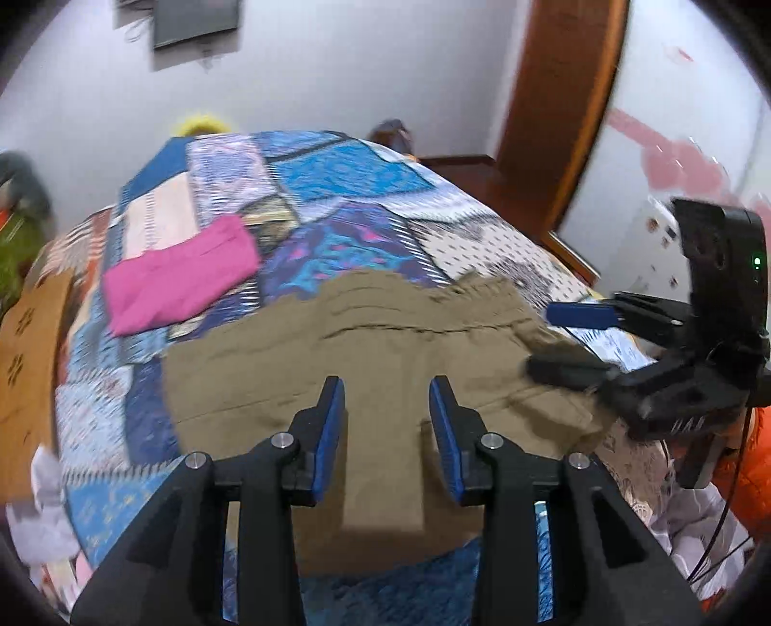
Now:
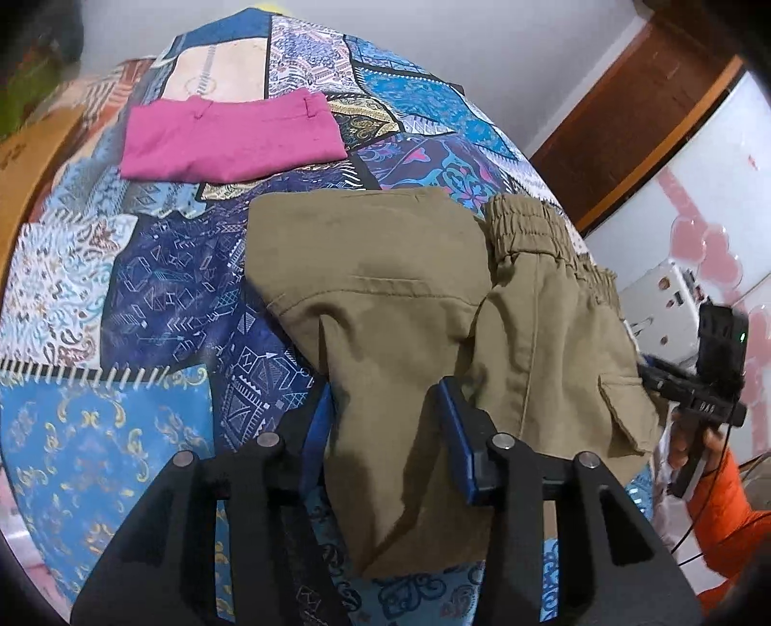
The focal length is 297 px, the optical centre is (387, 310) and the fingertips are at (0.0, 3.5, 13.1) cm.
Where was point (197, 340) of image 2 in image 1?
[179, 441]
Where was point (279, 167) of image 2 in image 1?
[215, 296]
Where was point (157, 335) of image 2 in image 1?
[158, 442]
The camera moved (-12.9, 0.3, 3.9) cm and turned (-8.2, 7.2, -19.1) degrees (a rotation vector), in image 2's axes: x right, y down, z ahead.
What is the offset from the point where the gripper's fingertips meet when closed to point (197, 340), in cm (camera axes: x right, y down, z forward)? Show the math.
Same point in image 1: (179, 441)
Lens distortion: too large to triangulate
Depth by eye ≈ 14.7 cm
Right of the camera ≈ -11.1 cm
Down from the camera ≈ 1.8 cm
Offset = (right, down, depth) − fingertips = (-11.1, 1.8, 14.7) − (0.0, 3.5, 13.1) = (-11.1, -1.7, 1.6) cm
Would closing now pinch that exact spot? no
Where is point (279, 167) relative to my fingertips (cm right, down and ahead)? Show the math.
Same point in image 1: (215, 296)
Lens distortion: too large to triangulate
Depth by eye ≈ 26.5 cm
Right of the camera ≈ -11.1 cm
Down from the camera ≈ -14.6 cm
Offset = (right, down, depth) − fingertips = (-11.1, -14.6, 26.5) − (0.0, 3.5, 13.1) = (-11.1, -18.1, 13.4) cm
Would closing now pinch that exact spot? no
